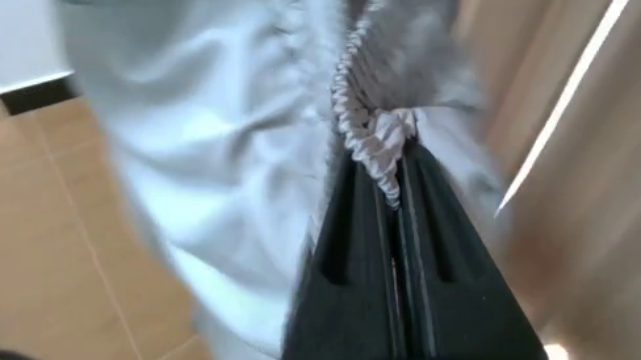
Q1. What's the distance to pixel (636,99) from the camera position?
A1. 58.6 cm.

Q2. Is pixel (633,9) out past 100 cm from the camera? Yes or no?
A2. No.

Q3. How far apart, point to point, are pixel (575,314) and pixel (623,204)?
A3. 31.2 cm.

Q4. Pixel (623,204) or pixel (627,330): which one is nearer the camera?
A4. Pixel (623,204).

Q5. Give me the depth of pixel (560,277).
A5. 86.1 cm.

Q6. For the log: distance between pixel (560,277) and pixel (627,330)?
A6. 14.9 cm.

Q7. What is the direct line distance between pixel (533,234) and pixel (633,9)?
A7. 48.2 cm.

